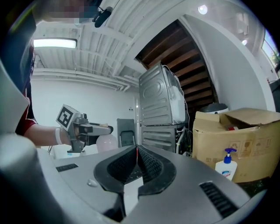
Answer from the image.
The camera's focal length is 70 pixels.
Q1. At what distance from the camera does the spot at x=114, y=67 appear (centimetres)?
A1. 170.4

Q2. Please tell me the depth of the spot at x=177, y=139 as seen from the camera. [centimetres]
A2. 56.9

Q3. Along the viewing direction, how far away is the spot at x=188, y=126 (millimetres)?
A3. 774

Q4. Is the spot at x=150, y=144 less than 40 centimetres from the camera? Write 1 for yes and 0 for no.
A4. 0

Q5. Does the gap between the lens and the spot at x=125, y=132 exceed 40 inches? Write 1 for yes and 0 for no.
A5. 1

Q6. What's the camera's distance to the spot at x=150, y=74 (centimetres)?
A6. 87.8

